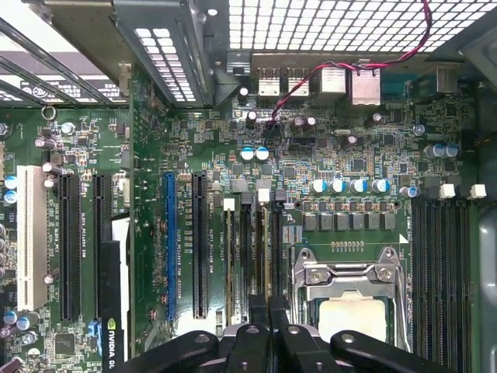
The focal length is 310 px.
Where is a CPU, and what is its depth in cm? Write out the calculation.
Location: (353, 318)
Opposite edges: (319, 317), (385, 316)
Size in pixels = sqrt((385 - 319)^2 + (317 - 316)^2) = 66 px
Physical size ≈ 4.3 cm
Distance from the camera = focal length * physical size / size in pixels = 310 * 4.3 / 66 = 20.2 cm
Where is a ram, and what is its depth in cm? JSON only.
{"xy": [262, 249], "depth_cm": 19.6}
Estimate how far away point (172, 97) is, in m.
0.177
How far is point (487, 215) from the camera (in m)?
0.204
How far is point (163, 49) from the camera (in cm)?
11.8
